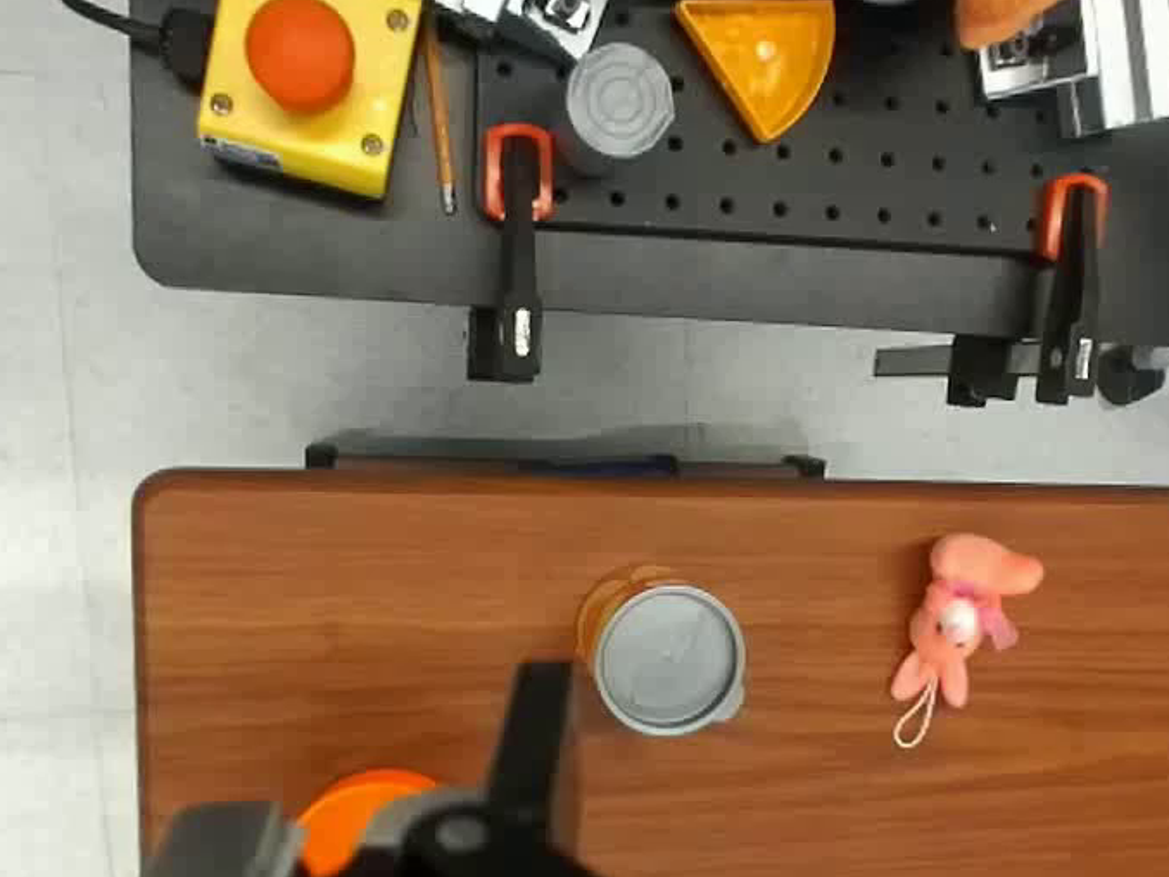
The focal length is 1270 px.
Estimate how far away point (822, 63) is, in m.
0.55
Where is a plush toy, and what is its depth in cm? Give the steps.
Position in the image: (978, 568)
Opposite edges: (910, 746), (995, 542)
Size in pixels = √((995 − 910)² + (746 − 542)²) = 221 px
True size ≈ 10.9 cm
Distance = focal length × true size / size in pixels = 1270 × 10.9 / 221 = 62.6 cm
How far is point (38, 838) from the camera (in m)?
1.20
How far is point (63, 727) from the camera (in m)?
1.19
